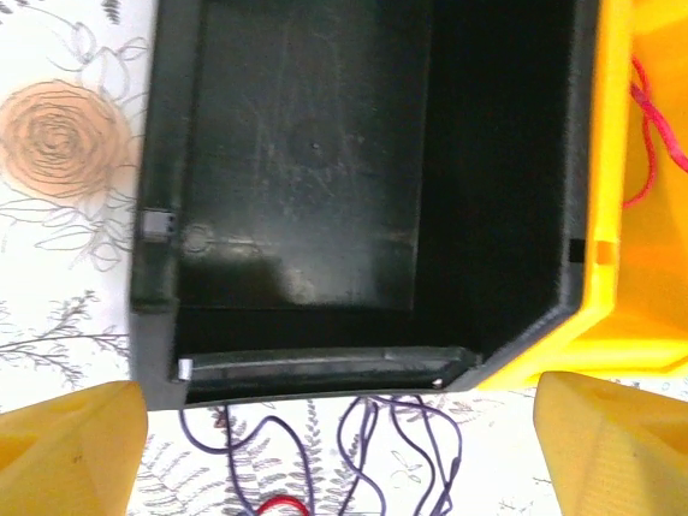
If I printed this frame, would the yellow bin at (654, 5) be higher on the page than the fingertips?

Yes.

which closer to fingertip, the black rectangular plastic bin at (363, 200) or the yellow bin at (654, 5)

The black rectangular plastic bin.

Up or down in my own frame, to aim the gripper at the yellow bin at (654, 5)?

Up.

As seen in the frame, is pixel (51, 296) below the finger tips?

No.

